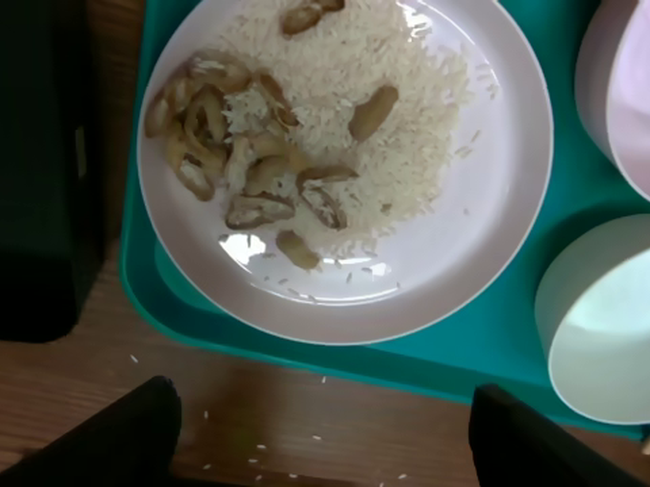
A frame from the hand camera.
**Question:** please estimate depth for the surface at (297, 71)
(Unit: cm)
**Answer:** 18.8 centimeters.

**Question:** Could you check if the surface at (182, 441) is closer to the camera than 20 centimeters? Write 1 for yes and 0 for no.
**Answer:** 0

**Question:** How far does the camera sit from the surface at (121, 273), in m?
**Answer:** 0.227 meters.

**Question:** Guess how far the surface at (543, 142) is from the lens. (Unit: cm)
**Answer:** 19.6 centimeters.

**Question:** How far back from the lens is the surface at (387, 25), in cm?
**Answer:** 18.3 centimeters.

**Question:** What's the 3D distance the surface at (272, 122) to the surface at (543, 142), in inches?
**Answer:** 4.8 inches.

